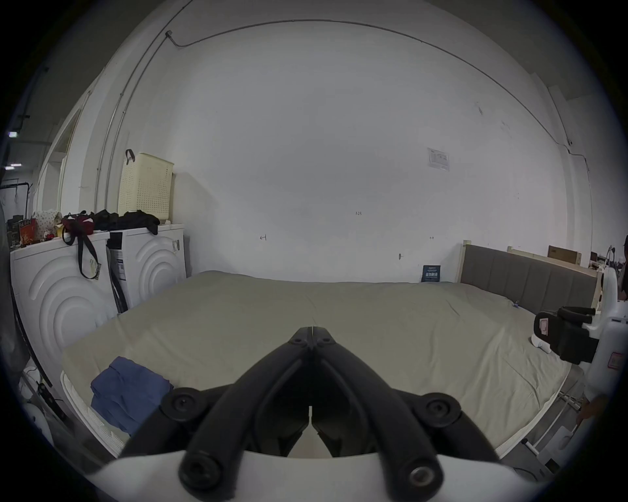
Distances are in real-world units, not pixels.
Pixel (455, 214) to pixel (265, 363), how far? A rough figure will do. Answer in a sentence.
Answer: The vector from pixel (455, 214) to pixel (265, 363) has a length of 1.7 m.
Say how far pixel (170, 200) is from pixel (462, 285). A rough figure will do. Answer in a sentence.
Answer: In the real scene, pixel (170, 200) and pixel (462, 285) are separated by 2.4 m, point to point.
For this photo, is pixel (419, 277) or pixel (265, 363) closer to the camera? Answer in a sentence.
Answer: In this photo, of pixel (419, 277) and pixel (265, 363), the one closer to the camera is pixel (265, 363).
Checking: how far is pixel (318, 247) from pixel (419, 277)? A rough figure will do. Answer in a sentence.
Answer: The distance separating pixel (318, 247) and pixel (419, 277) is roughly 0.8 m.
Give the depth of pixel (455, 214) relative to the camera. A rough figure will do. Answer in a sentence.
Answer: Seen from the camera, pixel (455, 214) lies at a depth of 1.2 m.
